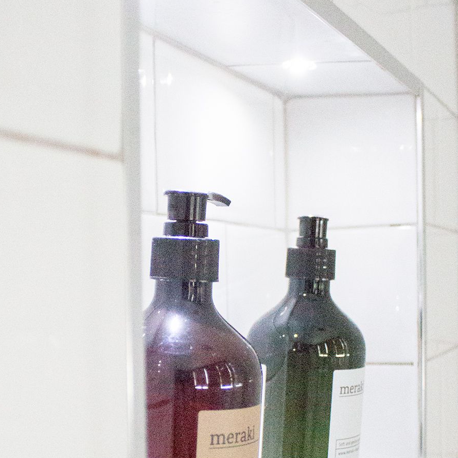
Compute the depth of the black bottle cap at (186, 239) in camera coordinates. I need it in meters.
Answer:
0.529 metres.
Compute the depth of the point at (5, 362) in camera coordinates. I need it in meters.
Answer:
0.338 metres.
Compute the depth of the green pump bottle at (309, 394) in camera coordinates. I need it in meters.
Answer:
0.680 metres.
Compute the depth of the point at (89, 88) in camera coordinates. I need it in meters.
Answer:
0.370 metres.
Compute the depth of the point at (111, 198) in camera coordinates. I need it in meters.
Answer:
0.381 metres.
